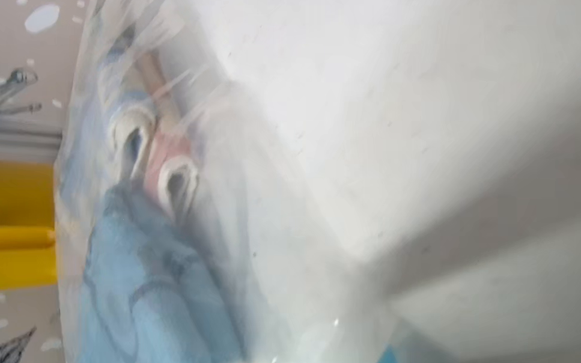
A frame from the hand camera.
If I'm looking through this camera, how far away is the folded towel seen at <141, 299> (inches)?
7.2 inches or so.
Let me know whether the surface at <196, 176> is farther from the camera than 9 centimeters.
yes
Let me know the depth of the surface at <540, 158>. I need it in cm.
Maybe 7.4 centimeters.
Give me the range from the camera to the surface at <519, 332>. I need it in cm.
Roughly 7.8 centimeters from the viewpoint.
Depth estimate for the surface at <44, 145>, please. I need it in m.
0.817 meters, roughly.
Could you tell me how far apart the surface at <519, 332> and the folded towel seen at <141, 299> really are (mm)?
The distance is about 153 millimeters.
